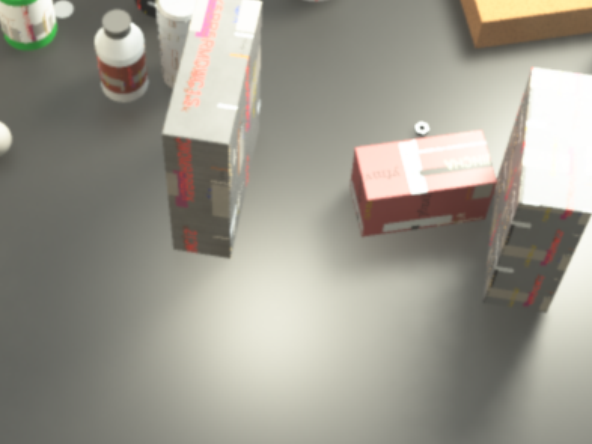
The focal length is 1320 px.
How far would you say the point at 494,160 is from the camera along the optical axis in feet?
4.791

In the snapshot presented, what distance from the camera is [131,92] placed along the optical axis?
1.471 metres

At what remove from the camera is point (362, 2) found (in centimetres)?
156.4

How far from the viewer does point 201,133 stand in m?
1.203

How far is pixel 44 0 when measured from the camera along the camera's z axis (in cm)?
146.3

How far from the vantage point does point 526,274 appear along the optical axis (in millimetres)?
1307

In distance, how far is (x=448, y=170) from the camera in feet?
4.462

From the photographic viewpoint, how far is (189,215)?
52.09 inches
